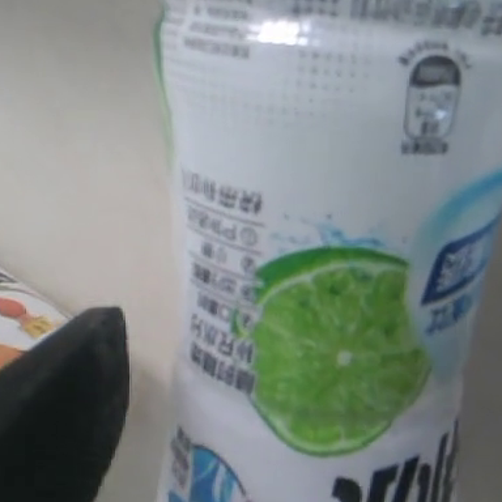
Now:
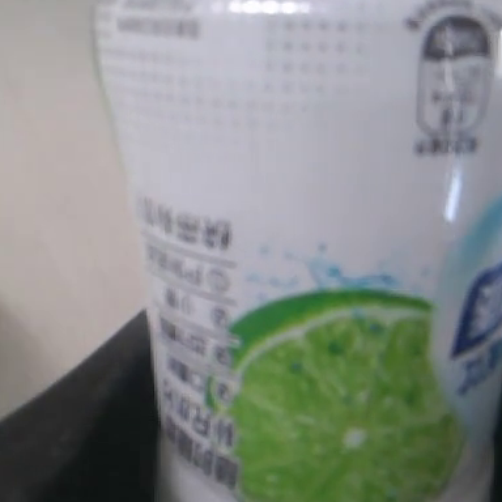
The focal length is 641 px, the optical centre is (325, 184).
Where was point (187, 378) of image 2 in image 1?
moved
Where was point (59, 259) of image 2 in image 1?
hidden
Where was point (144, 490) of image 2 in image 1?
on the gripper
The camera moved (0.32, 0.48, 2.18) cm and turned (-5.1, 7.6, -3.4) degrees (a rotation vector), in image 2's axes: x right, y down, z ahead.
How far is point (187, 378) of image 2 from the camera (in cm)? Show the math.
Match in image 1: it moved, so can't triangulate
Estimated depth ≈ 8.2 cm
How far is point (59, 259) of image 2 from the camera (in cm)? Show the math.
Match in image 1: hidden, so can't triangulate
Estimated depth ≈ 15.8 cm
